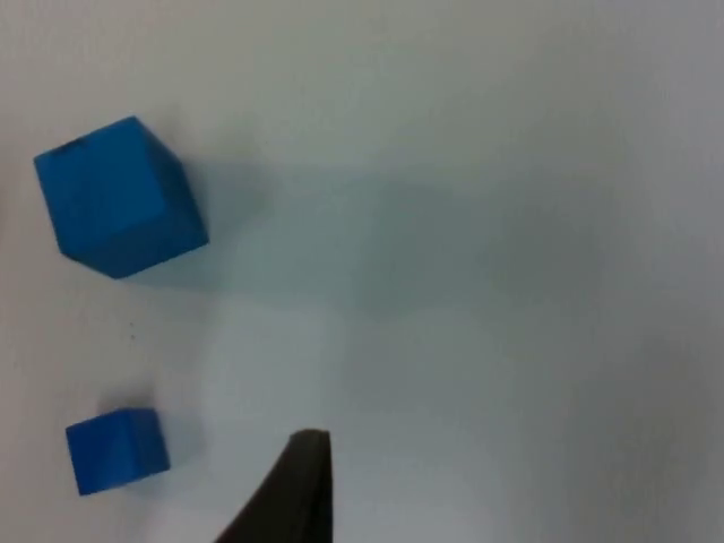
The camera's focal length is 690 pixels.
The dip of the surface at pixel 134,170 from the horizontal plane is 0°.
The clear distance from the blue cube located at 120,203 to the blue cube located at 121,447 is 2.4 in.
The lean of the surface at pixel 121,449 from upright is 86°.
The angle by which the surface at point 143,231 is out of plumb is 1°.
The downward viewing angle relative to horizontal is 73°.
